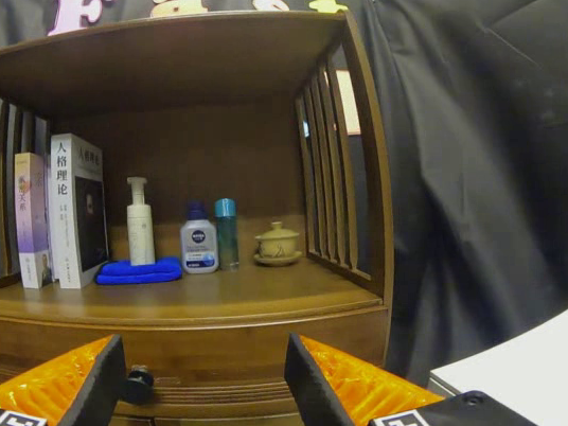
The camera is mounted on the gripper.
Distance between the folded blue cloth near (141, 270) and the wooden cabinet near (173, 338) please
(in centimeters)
~22.1 cm
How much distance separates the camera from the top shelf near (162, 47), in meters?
~0.406 m
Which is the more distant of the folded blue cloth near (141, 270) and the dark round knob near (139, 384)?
The folded blue cloth
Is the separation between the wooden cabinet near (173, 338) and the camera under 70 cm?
Yes
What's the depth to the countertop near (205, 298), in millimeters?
~424 mm
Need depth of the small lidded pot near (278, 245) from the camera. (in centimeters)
~62.0 cm
